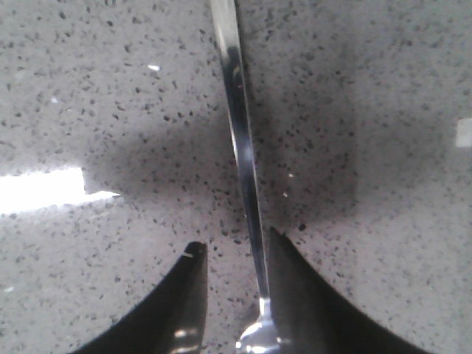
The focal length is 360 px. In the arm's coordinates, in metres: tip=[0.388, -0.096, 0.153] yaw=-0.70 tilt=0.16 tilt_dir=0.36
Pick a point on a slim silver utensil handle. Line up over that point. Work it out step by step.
Slim silver utensil handle: pixel (228, 20)
Spot straight below the gripper: (234, 222)
Gap right in the image ≈ 0.000 m
Gap up in the image ≈ 0.081 m
Image right, in the arm's axes = (cos(yaw), sin(yaw)) = (cos(-0.70), sin(-0.70)) = (0.765, -0.644)
Image up, in the arm's axes = (-sin(yaw), cos(yaw)) = (0.644, 0.765)
Move = gap right × image right + gap up × image up = 0.000 × (0.765, -0.644) + 0.081 × (0.644, 0.765) = (0.052, 0.062) m
Goal = tip + move = (0.388, -0.096) + (0.052, 0.062) = (0.440, -0.034) m
Distance to move = √(0.052² + 0.062²) = 0.081 m
Lined up to begin with (within 0.02 m)? 0.081 ≥ 0.02, so no
